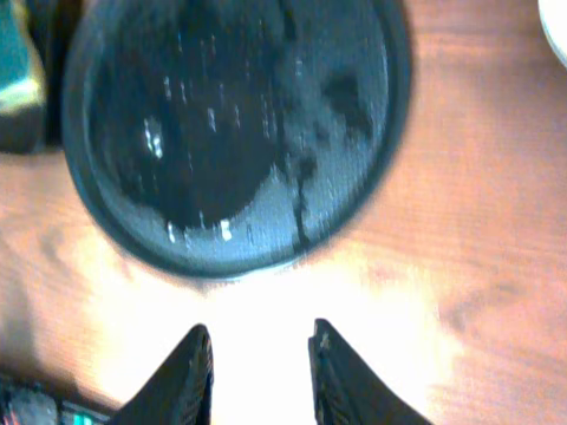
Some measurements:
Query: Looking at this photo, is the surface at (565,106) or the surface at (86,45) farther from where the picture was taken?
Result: surface at (86,45)
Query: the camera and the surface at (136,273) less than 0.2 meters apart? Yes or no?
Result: no
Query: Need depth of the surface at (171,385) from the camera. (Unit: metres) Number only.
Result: 0.063
